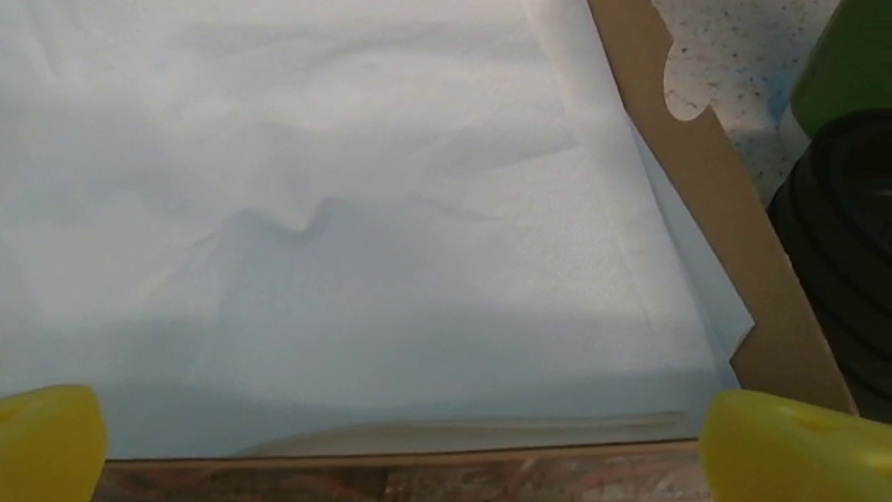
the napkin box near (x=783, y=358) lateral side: right
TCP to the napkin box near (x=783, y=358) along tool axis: 0.037 m
